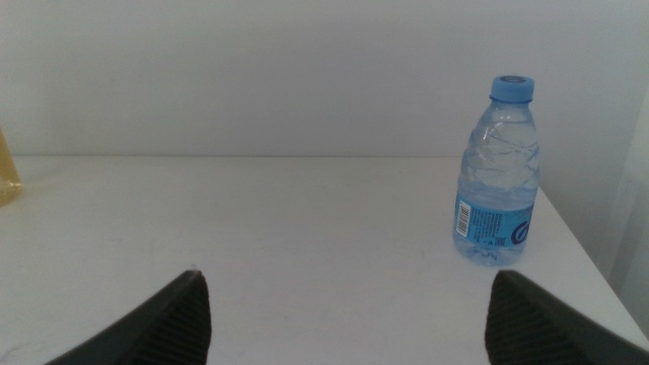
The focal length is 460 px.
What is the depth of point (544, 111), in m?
0.60
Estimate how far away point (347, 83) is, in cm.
60.6
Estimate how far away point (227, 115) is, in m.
0.64
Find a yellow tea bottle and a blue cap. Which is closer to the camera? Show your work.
Yellow tea bottle: at (10, 180), depth ≈ 56.6 cm
Blue cap: at (512, 87), depth ≈ 35.1 cm
Depths: 35.1 < 56.6
Closer to the camera: blue cap
